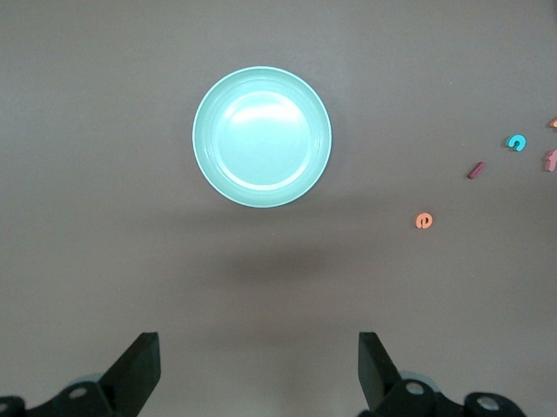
### Going by depth from the camera, is point (197, 102) the nearer one relative to point (406, 321)? Return a boolean.
true

### Between point (197, 102) and point (124, 320), how far is it? (in cm) A rough figure will do. Answer in a sentence.
Measured in 3D, the distance from point (124, 320) to point (197, 102) is 38 centimeters.

### Where along the depth axis is point (395, 190), counting from the camera? (in cm) A rough figure will do. Answer in a sentence.
The distance between the lens and point (395, 190) is 52 centimeters.

